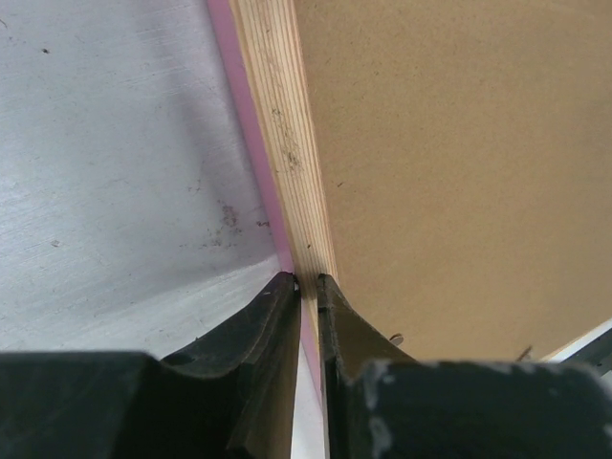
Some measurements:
Report the depth value at the point at (469, 49). No need to be exact.
0.14 m
Range to the point at (56, 240)? No need to be exact.
0.12 m
Less than 0.2 m between the lens and the point at (148, 218)? Write 1 for yes and 0 for no.
1
Determine the distance from the point at (143, 319) to the point at (148, 218). No need to be exact.
0.04 m
Does the point at (346, 139) fall at a range of less than 0.1 m from the camera? Write 1 for yes and 0 for no.
0
Is the camera closer to the point at (143, 319) than to the point at (8, 129)? Write 1 for yes and 0 for no.
0
